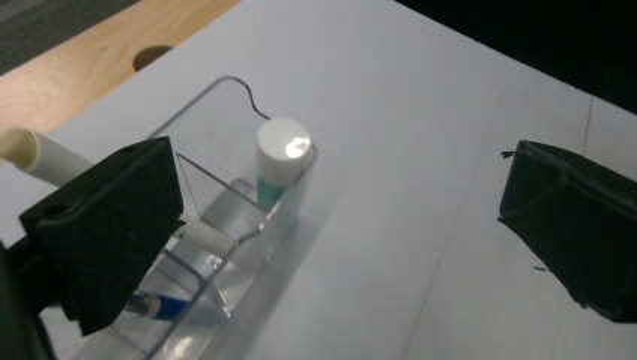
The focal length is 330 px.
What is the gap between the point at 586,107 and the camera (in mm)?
367

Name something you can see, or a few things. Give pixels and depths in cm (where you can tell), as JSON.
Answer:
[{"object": "white stick", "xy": [35, 150], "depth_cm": 9.8}, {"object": "clear plastic organiser", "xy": [226, 195]}, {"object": "white cap", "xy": [281, 158], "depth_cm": 15.3}]

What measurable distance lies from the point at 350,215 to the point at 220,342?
123 mm

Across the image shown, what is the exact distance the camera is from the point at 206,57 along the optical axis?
311mm

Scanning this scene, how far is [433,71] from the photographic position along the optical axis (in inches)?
13.96

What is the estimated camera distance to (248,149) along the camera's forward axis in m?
0.231

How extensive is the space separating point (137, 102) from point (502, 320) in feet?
1.079

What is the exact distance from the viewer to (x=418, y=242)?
0.248m

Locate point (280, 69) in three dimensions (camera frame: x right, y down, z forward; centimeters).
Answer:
(-3.8, -10.8, 31.8)

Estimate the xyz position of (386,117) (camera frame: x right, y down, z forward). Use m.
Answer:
(0.064, -0.059, 0.308)

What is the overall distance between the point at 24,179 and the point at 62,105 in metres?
0.086

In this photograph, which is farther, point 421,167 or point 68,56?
point 68,56

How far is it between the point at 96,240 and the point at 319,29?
0.352 meters

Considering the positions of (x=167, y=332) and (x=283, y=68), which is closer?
(x=167, y=332)

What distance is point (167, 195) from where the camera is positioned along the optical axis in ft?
0.265

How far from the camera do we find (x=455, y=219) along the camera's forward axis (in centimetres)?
26.4

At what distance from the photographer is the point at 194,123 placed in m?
0.164

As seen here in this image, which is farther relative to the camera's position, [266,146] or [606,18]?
[606,18]
